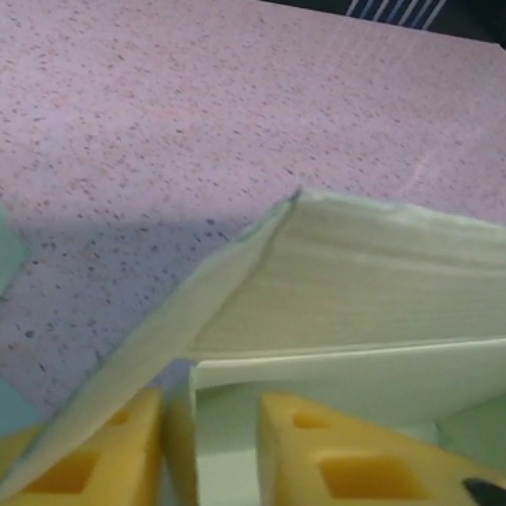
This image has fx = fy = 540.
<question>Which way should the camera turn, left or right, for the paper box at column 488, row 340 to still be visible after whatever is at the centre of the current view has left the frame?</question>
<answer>right</answer>
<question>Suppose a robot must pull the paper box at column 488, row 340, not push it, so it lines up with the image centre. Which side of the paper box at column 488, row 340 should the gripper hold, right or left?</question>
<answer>left</answer>
